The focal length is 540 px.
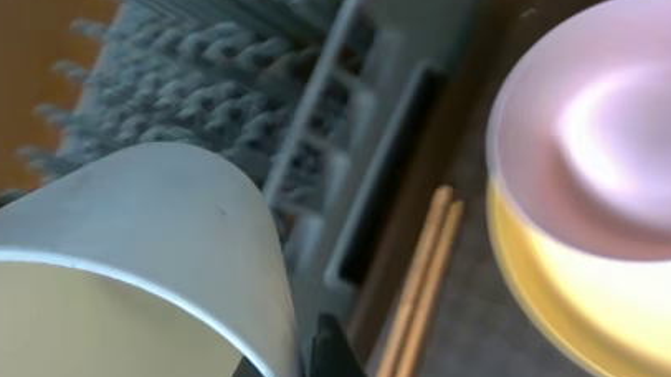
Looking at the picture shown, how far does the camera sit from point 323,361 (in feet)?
0.252

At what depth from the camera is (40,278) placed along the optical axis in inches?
4.71

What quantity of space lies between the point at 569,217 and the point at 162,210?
22.3 cm

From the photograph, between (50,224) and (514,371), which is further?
(514,371)

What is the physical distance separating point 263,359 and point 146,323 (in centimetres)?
7.9

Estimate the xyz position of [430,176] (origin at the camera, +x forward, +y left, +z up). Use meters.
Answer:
(0.335, -0.057, 0.008)

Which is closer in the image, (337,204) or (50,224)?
(50,224)

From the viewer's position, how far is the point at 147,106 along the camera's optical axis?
0.562m

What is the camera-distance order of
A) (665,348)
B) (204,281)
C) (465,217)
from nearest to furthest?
(204,281)
(665,348)
(465,217)

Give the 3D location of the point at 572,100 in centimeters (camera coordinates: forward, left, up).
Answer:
(28.4, -12.1, 4.6)

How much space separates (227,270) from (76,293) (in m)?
0.065

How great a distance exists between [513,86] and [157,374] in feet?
0.698

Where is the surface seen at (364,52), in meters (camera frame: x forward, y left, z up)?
(0.301, -0.016, 0.077)

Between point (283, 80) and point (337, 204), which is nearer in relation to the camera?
point (337, 204)

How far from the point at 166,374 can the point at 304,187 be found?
0.589 feet

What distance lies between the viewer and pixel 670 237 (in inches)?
9.39

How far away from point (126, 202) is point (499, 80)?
0.275 m

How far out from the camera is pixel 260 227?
4.68 inches

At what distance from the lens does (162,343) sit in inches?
5.37

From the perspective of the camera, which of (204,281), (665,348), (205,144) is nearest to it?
(204,281)

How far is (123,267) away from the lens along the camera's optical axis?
0.070m

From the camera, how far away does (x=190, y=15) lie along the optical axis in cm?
53.8

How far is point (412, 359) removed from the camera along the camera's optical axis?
312 millimetres
